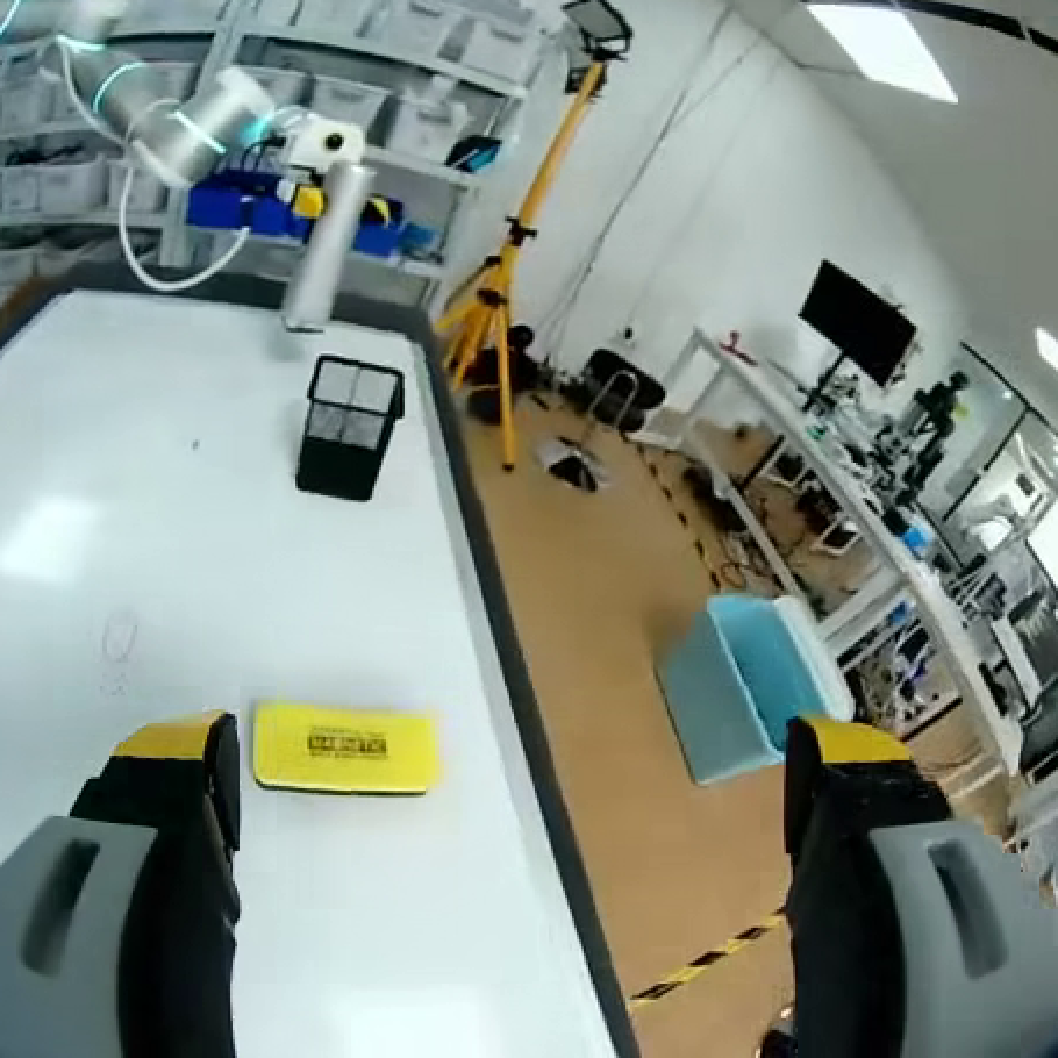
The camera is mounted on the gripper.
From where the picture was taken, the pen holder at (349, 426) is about 0.37 m away.
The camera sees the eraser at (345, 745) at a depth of 0.24 m.
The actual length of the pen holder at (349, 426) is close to 0.12 m.
